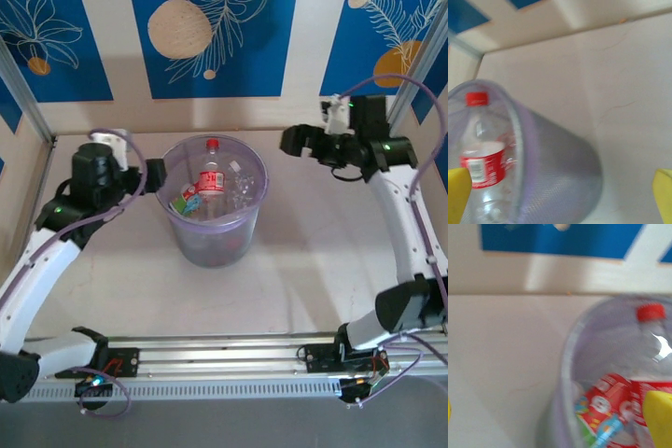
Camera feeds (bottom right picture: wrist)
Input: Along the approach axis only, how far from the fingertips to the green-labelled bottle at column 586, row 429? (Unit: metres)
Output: 0.086 m
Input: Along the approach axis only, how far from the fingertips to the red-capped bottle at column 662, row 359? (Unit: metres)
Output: 0.119 m
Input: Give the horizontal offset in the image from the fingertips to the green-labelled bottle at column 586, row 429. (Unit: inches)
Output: 2.0 in to the right
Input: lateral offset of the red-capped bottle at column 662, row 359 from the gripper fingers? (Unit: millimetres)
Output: 139 mm to the right
